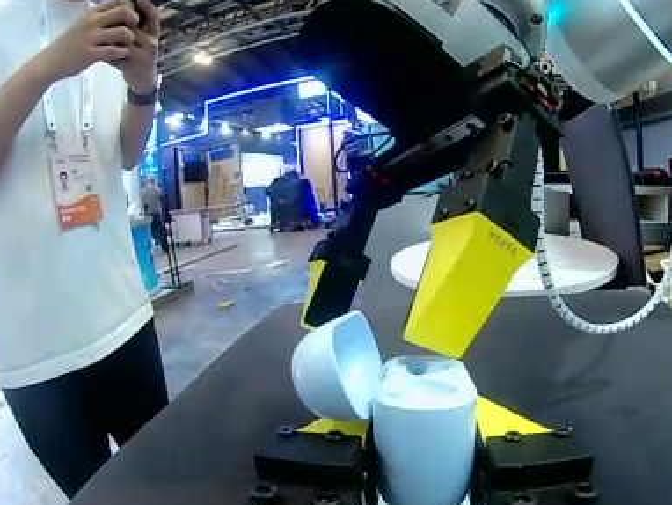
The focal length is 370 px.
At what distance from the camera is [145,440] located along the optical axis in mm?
299

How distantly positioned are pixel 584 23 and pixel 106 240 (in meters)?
0.675

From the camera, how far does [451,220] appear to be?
0.334 ft

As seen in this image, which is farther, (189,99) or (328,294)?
(189,99)

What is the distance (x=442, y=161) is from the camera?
166 millimetres

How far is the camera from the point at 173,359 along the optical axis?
2015 mm

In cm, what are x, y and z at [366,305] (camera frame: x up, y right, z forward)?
(-8.8, 5.1, 61.7)

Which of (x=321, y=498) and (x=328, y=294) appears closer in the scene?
(x=321, y=498)

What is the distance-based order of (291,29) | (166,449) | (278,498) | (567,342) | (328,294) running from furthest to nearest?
(291,29)
(567,342)
(166,449)
(328,294)
(278,498)

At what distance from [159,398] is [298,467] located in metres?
0.680

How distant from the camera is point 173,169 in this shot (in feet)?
20.110

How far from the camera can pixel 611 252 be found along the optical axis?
0.867 metres

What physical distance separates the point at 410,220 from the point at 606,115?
79.1 cm

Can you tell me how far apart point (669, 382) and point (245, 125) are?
7.180 meters

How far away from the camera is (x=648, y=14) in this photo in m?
0.150

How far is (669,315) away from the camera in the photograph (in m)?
0.374

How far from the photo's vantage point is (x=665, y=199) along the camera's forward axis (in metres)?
1.830

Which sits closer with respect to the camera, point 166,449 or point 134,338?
point 166,449

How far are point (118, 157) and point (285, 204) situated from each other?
17.862ft

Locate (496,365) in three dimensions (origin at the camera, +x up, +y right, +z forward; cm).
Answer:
(-12.7, 17.5, 37.1)

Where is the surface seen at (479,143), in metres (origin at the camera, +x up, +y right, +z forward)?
(0.040, 0.050, 0.121)

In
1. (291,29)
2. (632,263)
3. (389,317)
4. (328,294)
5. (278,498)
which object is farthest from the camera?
(291,29)

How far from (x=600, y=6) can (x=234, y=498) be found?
0.452 meters
